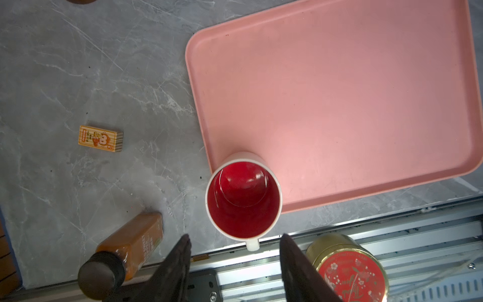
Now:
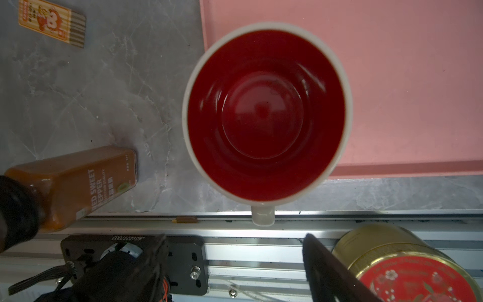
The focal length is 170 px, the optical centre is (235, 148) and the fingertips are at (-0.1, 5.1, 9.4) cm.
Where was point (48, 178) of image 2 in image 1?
[125, 246]
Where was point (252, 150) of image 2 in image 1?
[242, 201]
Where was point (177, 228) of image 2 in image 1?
[195, 265]
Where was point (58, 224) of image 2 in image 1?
[130, 275]
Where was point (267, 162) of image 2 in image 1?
[252, 208]
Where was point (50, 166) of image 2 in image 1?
[122, 238]
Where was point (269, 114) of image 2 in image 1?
[249, 180]
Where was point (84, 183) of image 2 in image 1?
[140, 245]
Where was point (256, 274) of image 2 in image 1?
[257, 289]
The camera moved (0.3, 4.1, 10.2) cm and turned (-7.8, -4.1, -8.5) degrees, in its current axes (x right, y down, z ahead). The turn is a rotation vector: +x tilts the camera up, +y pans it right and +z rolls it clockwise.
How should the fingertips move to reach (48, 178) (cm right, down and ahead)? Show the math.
Match in image 1: (125, 246)
Lens distortion: small
Without the rotation = (125, 246) rotated by (7.8, 4.1, 8.5) degrees = (137, 200)
Disparity in x = 137 - 48 = 89 px
Pixels from centre = 137 - 235 = -98 px
Depth = (focal length × move right - pixels from centre × move ahead) / disparity = (170 × 0.3 - (-98) × 10.2) / 89 = (51 - (-999.6)) / 89 = 1050.6 / 89 = 11.8 cm
Right of the camera = (x - centre x) × depth / focal length = (48 - 235) × 11.8 / 170 = -13.0 cm
Down from the camera = (y - centre y) × depth / focal length = (178 - 148) × 11.8 / 170 = 2.1 cm
Offset = (right, down, depth) - fingertips = (-13.0, 2.1, 11.8) - (-0.1, 5.1, 9.4) = (-12.9, -3.0, 2.4) cm
Between the fingers? no
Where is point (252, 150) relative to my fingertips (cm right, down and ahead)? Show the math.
Match in image 1: (242, 201)
Lens distortion: small, but non-square pixels can throw off triangulation
Depth ≈ 16.2 cm
Right of the camera = (x - centre x) × depth / focal length = (252 - 235) × 16.2 / 170 = 1.6 cm
Down from the camera = (y - centre y) × depth / focal length = (150 - 148) × 16.2 / 170 = 0.2 cm
Offset = (right, down, depth) - fingertips = (1.6, 0.2, 16.2) - (-0.1, 5.1, 9.4) = (1.7, -4.9, 6.8) cm
Between the fingers? no
